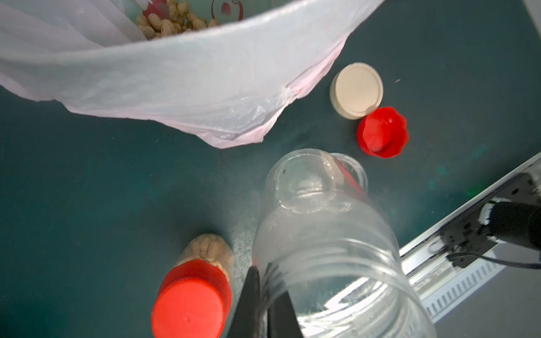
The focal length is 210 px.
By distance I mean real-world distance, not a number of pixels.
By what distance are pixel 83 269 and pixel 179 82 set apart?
34.1cm

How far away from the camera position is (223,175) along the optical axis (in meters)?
0.32

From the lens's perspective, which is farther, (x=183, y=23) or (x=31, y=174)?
(x=31, y=174)

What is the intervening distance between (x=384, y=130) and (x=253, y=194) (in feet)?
0.76

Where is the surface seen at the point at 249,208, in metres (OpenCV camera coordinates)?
(-0.033, 0.056, 0.323)

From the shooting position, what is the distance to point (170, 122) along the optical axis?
0.12 metres

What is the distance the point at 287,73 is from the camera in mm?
112

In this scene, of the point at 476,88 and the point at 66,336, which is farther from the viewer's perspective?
the point at 476,88

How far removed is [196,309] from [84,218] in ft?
0.74

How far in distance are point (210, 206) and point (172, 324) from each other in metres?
0.15

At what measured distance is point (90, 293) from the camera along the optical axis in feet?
0.95

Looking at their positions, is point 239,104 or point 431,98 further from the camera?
point 431,98

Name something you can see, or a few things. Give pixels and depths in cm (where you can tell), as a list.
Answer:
- loose red lid [382,132]: 34.6 cm
- beige lid [356,90]: 33.0 cm
- empty clear jar [339,257]

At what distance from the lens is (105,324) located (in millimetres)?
292

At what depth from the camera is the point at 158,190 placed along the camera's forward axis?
0.30 meters

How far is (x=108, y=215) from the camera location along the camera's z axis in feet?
0.96

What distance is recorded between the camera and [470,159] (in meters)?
0.38

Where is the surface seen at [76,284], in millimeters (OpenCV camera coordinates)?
(-270, 150, 286)
